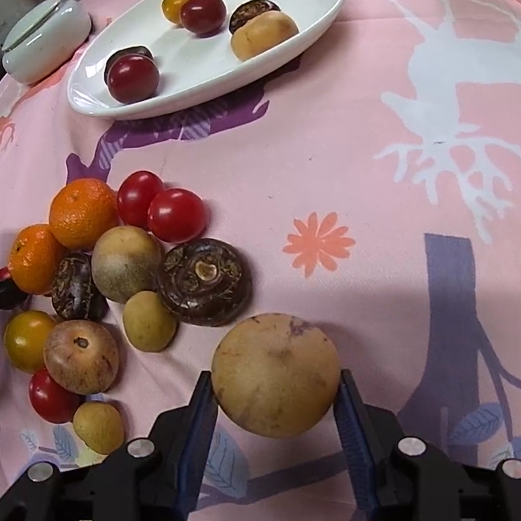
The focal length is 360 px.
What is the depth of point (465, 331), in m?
0.14
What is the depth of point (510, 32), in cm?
17.4
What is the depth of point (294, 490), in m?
0.14
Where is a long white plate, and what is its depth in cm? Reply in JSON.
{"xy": [312, 11], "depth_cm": 22.1}
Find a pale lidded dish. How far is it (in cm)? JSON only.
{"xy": [46, 37], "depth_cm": 28.9}
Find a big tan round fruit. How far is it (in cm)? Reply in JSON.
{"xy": [276, 373], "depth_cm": 10.1}
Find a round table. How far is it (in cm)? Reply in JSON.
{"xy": [398, 156], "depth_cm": 17.2}
